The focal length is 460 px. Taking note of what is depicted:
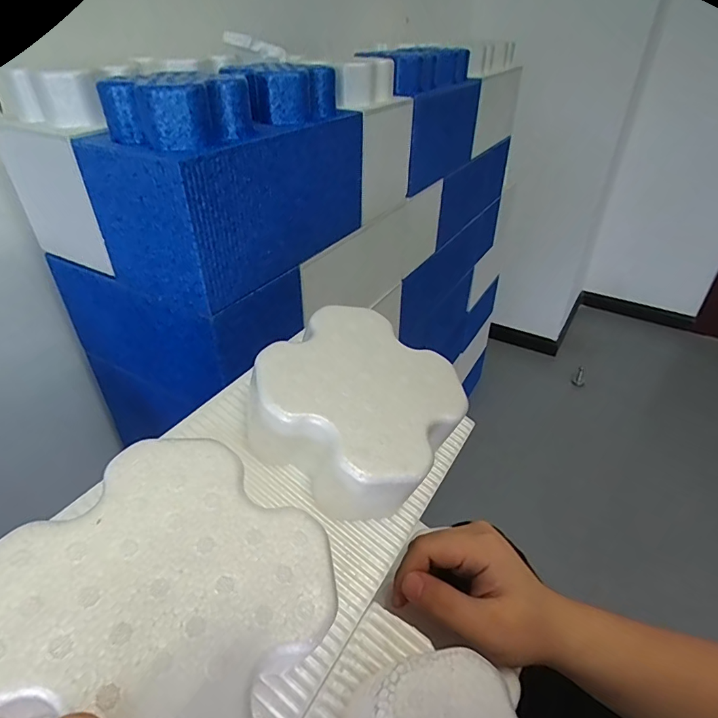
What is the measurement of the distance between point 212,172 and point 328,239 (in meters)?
0.222

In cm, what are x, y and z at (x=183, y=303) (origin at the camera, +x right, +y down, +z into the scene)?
(-18.3, -5.8, 48.2)

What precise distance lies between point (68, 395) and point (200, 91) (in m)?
0.527

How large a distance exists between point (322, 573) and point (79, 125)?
497 millimetres

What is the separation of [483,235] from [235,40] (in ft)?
2.705

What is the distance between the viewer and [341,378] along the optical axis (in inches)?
10.76

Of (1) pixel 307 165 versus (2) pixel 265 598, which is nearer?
(2) pixel 265 598

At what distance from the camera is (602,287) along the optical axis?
87.39 inches

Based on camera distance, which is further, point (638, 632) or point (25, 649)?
point (638, 632)

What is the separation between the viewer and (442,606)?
0.293m

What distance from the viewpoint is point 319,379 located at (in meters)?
0.270

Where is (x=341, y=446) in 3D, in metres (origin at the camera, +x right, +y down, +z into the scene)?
(-0.009, 0.047, 0.247)

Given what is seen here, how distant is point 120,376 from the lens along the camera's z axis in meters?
0.666

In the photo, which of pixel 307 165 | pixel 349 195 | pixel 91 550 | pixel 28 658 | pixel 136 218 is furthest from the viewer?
pixel 349 195

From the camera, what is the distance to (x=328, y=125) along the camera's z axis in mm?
522

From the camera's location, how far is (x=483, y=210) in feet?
3.944

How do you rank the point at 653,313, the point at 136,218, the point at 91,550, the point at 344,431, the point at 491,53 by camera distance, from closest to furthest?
the point at 91,550
the point at 344,431
the point at 136,218
the point at 491,53
the point at 653,313

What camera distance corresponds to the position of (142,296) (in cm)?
51.9

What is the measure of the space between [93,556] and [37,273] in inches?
22.79

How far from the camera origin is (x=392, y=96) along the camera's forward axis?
2.162ft

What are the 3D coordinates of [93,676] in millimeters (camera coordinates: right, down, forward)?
(-89, 106, 154)

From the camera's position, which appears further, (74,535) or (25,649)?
(74,535)

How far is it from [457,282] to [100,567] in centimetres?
120.9
